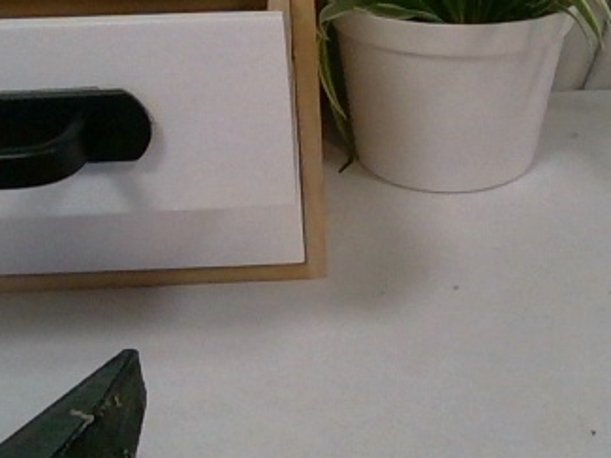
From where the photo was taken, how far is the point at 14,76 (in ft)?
0.908

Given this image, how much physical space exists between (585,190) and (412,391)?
0.243 meters

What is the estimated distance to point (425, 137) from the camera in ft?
1.678

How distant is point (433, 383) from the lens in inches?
14.94

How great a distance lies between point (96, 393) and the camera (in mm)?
90

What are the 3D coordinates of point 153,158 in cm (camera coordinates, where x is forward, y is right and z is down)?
(29.3, -5.8, -2.7)

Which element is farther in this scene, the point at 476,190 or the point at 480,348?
the point at 476,190

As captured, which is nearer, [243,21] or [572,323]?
[243,21]

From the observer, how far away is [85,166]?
0.294 meters

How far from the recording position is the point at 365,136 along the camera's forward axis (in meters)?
0.550

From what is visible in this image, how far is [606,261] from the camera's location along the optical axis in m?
0.458

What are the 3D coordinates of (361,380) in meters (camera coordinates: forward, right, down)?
(0.386, 0.030, 0.077)

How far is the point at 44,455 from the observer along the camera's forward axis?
8.0 cm

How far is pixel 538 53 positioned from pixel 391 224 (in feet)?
0.489

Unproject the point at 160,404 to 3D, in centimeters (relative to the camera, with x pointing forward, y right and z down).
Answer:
(38.1, -7.1, 8.7)

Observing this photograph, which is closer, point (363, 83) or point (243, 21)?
point (243, 21)

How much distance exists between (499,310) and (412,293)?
0.052 metres

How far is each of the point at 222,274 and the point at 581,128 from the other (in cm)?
34.4

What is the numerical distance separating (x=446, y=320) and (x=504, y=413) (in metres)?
0.074

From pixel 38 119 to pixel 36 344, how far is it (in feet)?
0.612

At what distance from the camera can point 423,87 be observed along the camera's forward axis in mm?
482

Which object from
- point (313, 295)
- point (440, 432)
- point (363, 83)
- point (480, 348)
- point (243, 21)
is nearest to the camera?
point (243, 21)

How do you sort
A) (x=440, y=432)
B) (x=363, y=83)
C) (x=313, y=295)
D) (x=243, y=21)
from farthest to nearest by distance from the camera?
(x=363, y=83) → (x=313, y=295) → (x=440, y=432) → (x=243, y=21)
